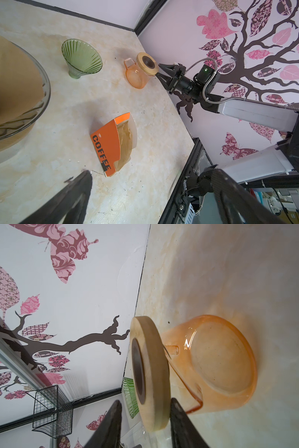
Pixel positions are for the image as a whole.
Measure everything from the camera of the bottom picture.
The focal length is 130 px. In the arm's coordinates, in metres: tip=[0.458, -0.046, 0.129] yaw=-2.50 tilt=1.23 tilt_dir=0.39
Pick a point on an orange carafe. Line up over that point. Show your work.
Orange carafe: at (220, 362)
Where the gripper would land: (244, 374)
Error right in the image: about -0.028 m
Error up in the image: about 0.001 m
Image right, in the arm's axes = (cos(yaw), sin(yaw)) = (cos(-2.50), sin(-2.50)) = (-0.801, -0.598)
Image up, in the arm's axes = (-sin(yaw), cos(yaw)) = (0.598, -0.801)
Move = error right * image right + error up * image up = -0.028 * (-0.801, -0.598) + 0.001 * (0.598, -0.801) = (0.023, 0.016) m
New position = tip + move = (0.458, -0.046) + (0.023, 0.016) = (0.481, -0.030) m
Distance to move = sqrt(0.023^2 + 0.016^2) = 0.028 m
Lined up before moving (within 0.02 m)? 0.028 >= 0.02, so no
